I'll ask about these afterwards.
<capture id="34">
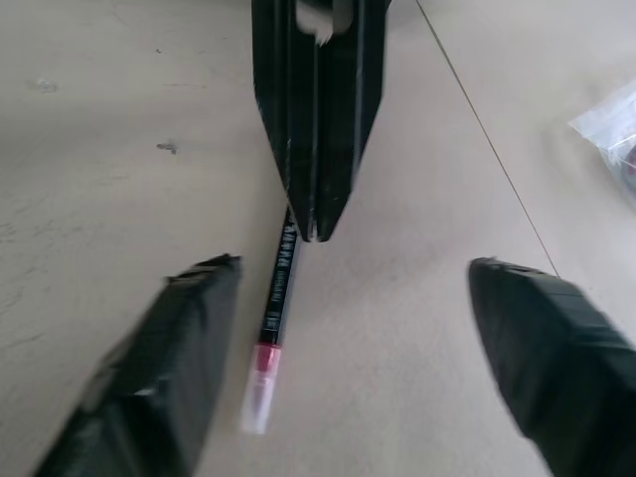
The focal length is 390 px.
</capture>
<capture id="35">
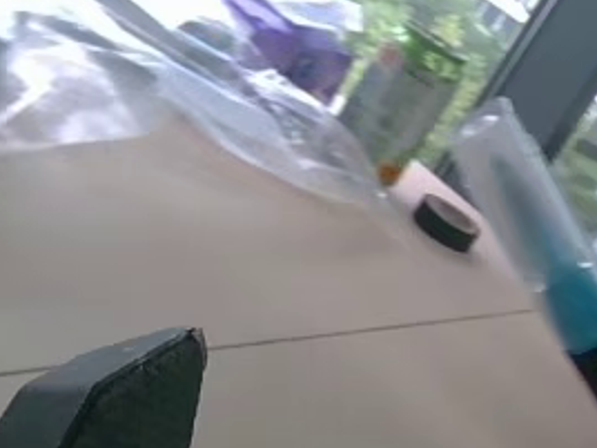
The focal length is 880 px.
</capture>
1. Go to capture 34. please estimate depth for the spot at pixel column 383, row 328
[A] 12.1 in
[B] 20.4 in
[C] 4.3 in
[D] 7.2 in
[D]
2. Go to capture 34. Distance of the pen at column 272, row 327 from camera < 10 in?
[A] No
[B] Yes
[B]
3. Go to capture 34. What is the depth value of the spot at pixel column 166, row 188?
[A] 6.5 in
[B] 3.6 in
[A]
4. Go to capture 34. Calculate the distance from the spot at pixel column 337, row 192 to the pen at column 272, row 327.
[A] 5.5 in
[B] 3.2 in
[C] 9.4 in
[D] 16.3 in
[B]
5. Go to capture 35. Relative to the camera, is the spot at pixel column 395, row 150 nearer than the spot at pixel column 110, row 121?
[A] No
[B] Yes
[A]
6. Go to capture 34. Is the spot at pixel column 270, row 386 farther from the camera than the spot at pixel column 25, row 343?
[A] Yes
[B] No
[A]
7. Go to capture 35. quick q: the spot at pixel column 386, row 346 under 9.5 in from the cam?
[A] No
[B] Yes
[A]
